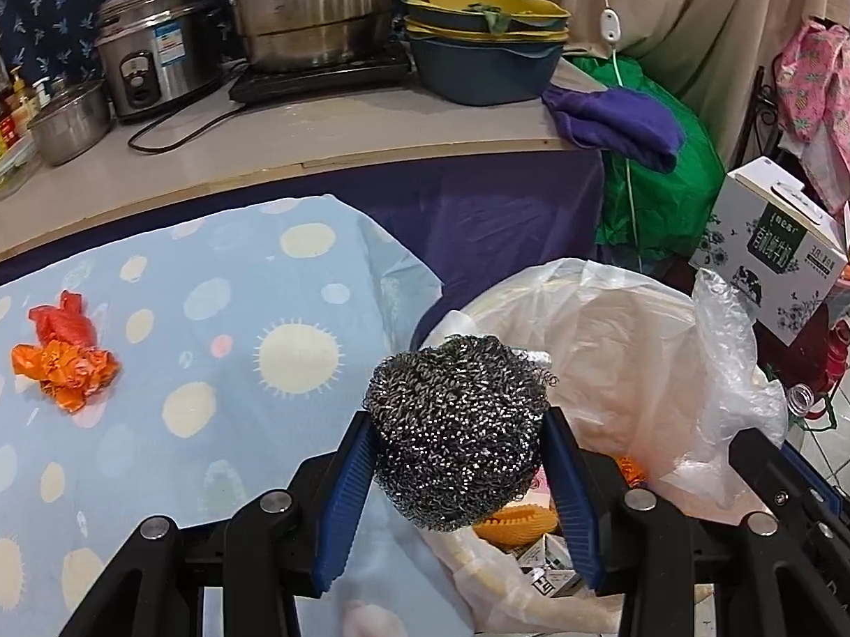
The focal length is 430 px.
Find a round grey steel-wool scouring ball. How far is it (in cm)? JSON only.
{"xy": [460, 409], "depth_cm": 10.4}
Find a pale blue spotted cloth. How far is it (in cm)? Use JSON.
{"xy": [250, 324], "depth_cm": 31.2}
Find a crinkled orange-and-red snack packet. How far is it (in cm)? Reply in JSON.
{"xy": [91, 365], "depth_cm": 23.9}
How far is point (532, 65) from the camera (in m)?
0.501
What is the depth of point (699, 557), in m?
0.059
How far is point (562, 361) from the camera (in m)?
0.360
